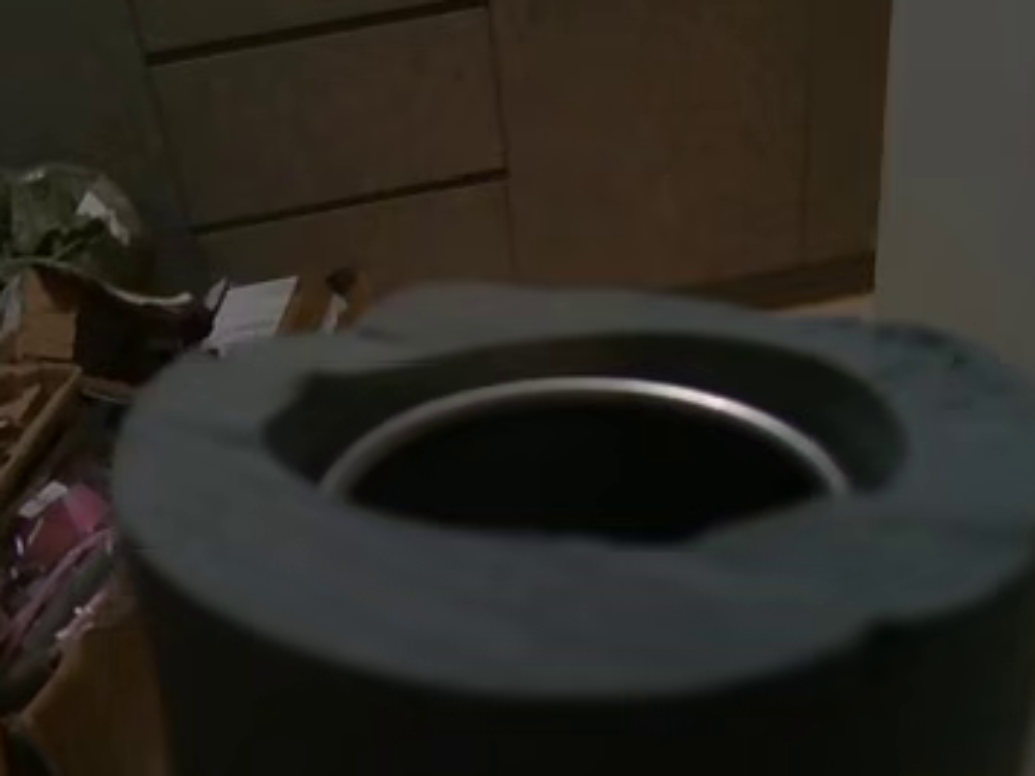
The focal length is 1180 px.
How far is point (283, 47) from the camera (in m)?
1.43
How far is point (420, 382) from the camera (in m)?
0.08
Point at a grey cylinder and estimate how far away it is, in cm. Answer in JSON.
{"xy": [603, 632], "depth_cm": 5.4}
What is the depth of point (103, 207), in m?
1.30
